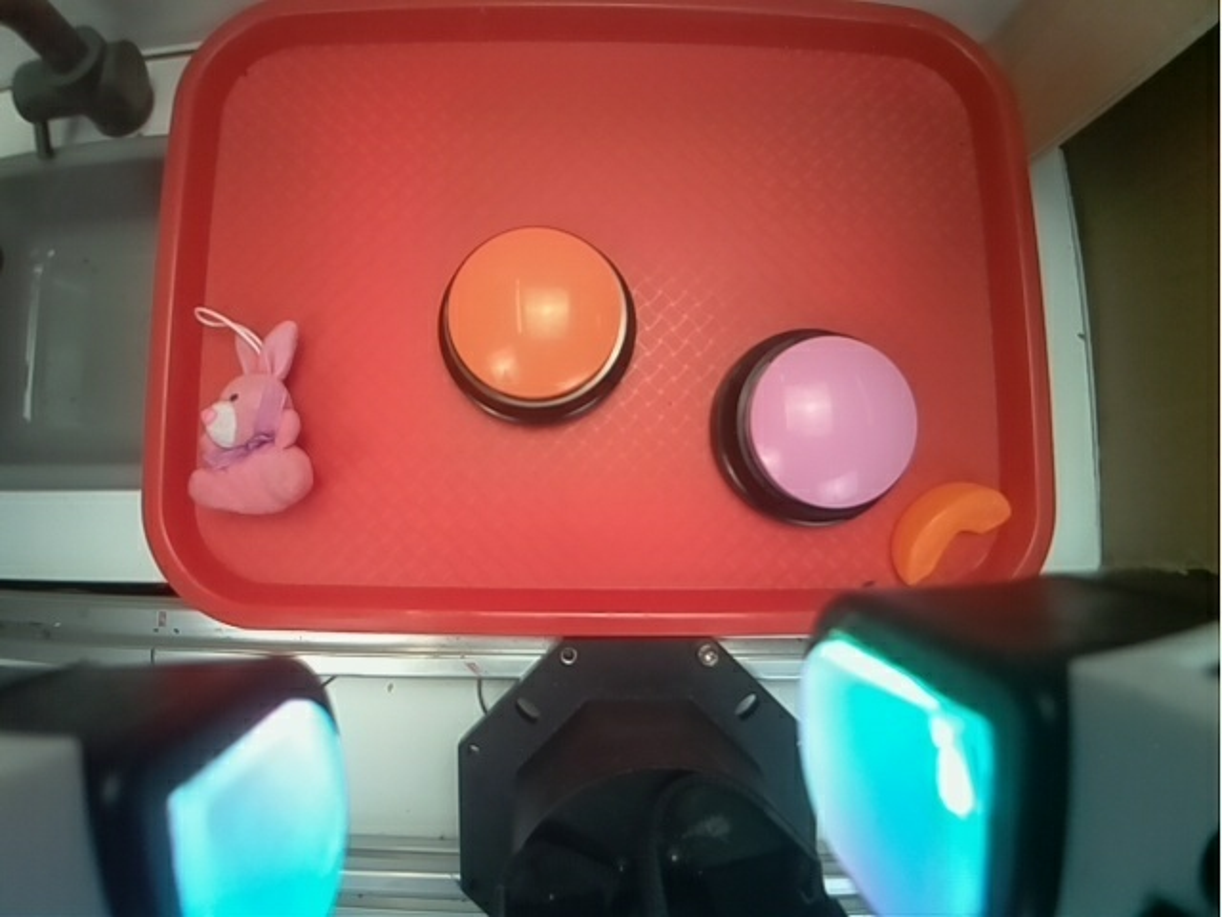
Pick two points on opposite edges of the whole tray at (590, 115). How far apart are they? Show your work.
Actual size ≈ 40.3 cm
Opposite edges: (157, 319), (1043, 319)
Size in the image = 1043 − 157 = 886 px
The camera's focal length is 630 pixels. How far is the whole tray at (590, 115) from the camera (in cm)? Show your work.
Distance = focal length × actual size ÷ size in the image = 630 × 40.3 ÷ 886 = 28.7 cm
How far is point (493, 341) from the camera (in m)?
0.25
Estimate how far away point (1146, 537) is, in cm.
27.4
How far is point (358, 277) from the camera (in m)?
0.29
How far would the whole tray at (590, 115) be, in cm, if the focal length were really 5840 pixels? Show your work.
Distance = focal length × actual size ÷ size in the image = 5840 × 40.3 ÷ 886 = 265.6 cm
